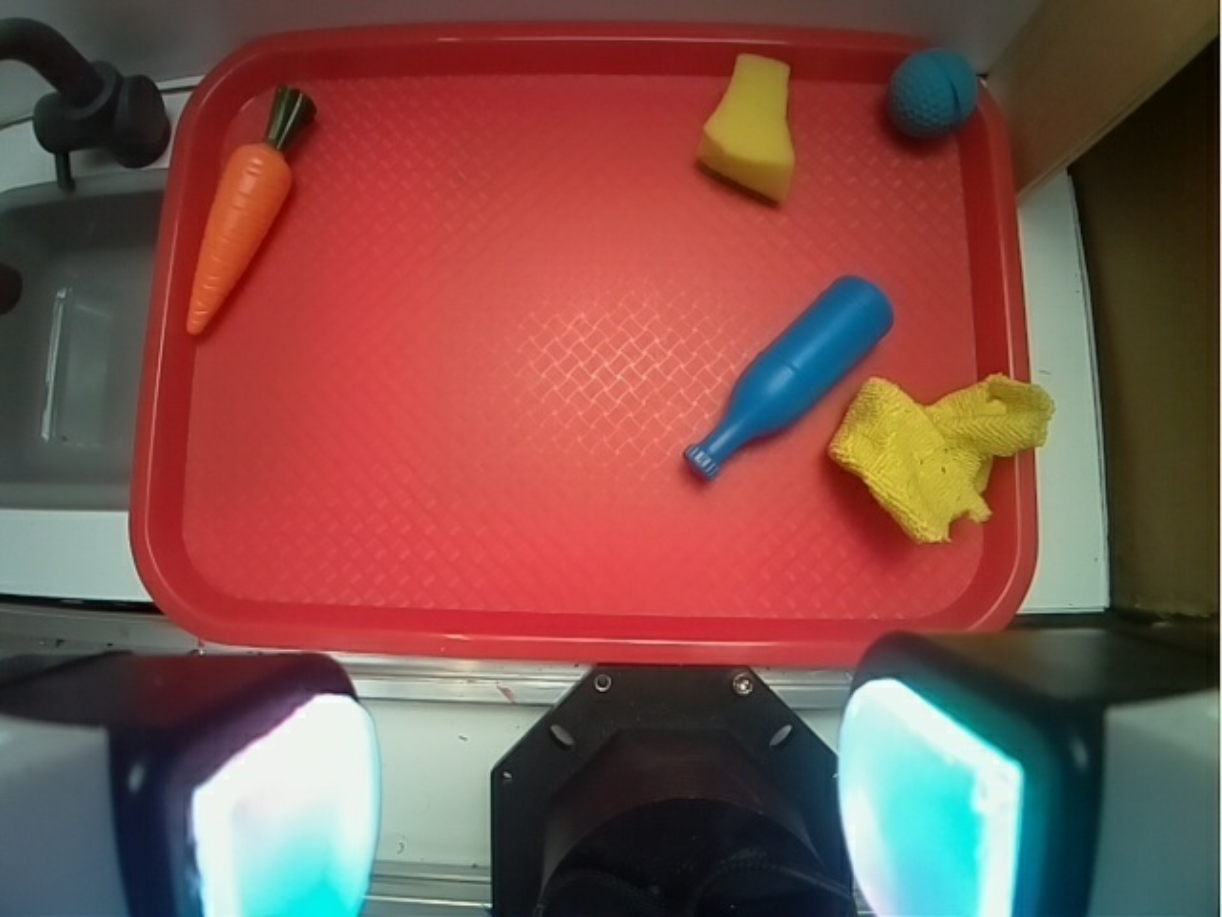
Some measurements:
- Width across the blue toy bottle, please. (in centimetres) Number only.
= 3.2
- Width across the yellow sponge block, please. (in centimetres) Number only.
= 3.9
- Width across the blue ball, please. (in centimetres) Number only.
= 4.1
- How long is the yellow sponge block please? (in centimetres) Number only.
= 6.3
- depth check: the toy carrot vs the yellow cloth, which is farther
= toy carrot
